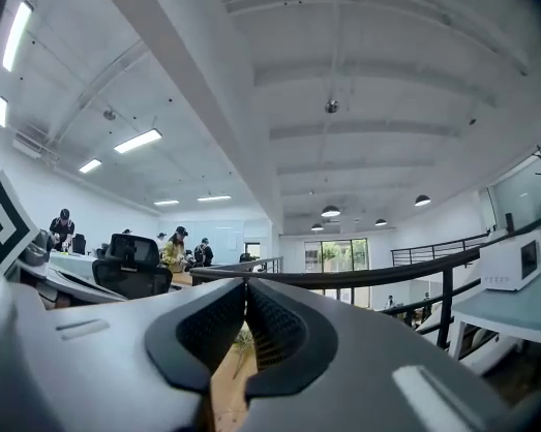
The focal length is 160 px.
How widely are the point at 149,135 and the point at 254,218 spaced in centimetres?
414.9

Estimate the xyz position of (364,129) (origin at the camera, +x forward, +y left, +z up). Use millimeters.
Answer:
(2905, -2105, 1834)

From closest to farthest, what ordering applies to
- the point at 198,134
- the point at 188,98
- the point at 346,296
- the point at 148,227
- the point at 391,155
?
the point at 188,98
the point at 198,134
the point at 391,155
the point at 148,227
the point at 346,296

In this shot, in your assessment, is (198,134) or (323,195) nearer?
(198,134)

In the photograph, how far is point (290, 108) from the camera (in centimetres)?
250.4

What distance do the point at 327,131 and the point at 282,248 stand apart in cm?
463.5

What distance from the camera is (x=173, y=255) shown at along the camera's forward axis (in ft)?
6.98

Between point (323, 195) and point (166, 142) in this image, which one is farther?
point (323, 195)

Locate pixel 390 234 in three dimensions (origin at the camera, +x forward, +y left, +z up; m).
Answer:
(5.853, -5.067, -0.814)

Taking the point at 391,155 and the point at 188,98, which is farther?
the point at 391,155

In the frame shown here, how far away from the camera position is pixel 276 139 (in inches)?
125.67

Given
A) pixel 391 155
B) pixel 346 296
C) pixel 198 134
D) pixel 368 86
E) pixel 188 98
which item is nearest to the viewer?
pixel 188 98

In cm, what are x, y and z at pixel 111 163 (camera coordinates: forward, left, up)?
(321.2, 488.7, 156.5)

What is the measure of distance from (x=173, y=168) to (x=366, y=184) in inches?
250.38

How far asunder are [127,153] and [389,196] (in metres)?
8.97

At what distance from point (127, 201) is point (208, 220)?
3106 millimetres

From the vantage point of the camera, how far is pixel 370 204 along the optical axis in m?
5.96

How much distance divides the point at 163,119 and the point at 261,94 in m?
2.01

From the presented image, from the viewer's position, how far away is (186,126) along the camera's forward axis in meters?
2.68

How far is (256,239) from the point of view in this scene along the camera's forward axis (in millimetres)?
5360

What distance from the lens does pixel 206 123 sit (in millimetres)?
1126

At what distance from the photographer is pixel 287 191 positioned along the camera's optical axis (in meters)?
5.50

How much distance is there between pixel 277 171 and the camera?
4444mm
